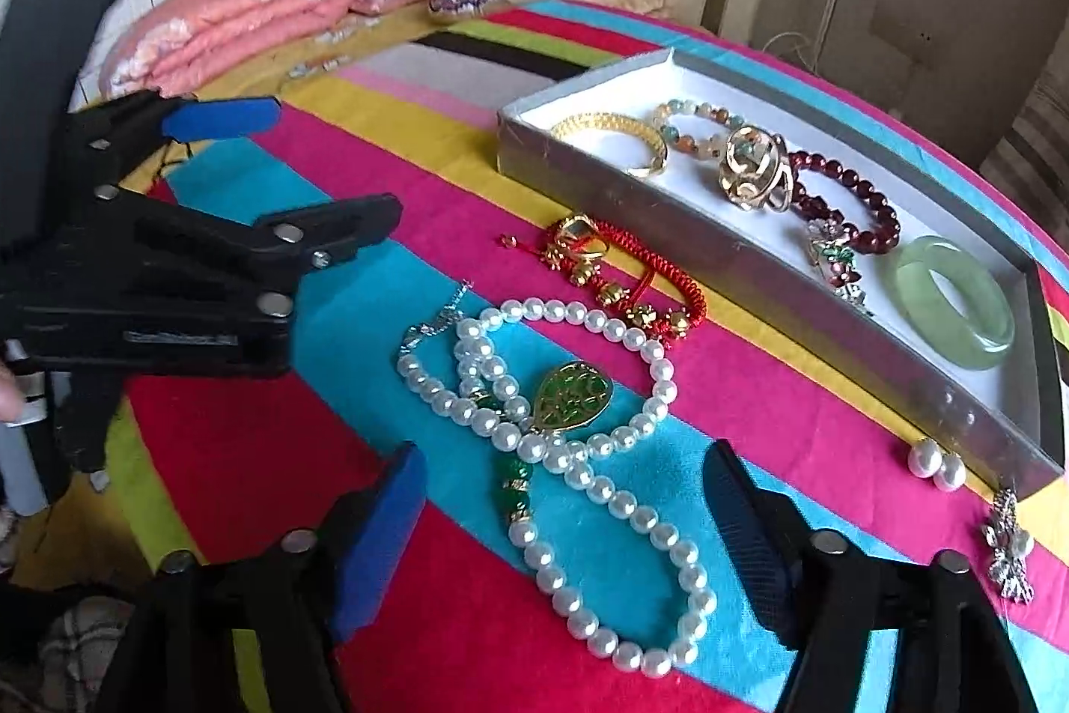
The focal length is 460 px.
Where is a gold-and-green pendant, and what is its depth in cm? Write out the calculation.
Location: (573, 397)
Endpoints: (536, 388), (604, 411)
Span in the image = sqrt((604 - 536)^2 + (411 - 388)^2) = 72 px
Actual span ≈ 2.2 cm
Depth = focal length * actual span / span in the image = 460 * 2.2 / 72 = 14.1 cm
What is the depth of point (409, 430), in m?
0.132
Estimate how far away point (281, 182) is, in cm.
20.6
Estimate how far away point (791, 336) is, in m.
0.159
